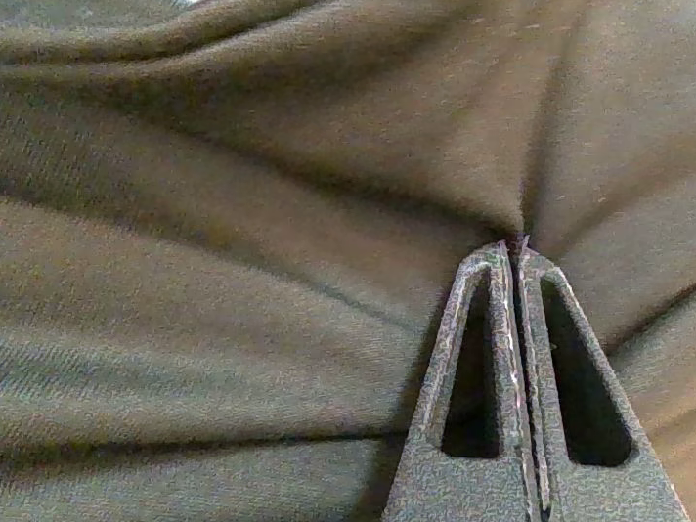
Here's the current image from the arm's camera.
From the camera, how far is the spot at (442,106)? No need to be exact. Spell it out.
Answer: Twelve centimetres.
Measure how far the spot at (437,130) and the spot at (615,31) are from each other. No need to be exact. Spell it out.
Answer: Five centimetres.
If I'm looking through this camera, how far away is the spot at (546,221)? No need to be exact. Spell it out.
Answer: Thirteen centimetres.
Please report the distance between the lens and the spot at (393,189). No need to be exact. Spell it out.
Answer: Twelve centimetres.
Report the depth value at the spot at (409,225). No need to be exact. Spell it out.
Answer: Thirteen centimetres.
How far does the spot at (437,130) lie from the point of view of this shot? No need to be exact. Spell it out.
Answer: Twelve centimetres.
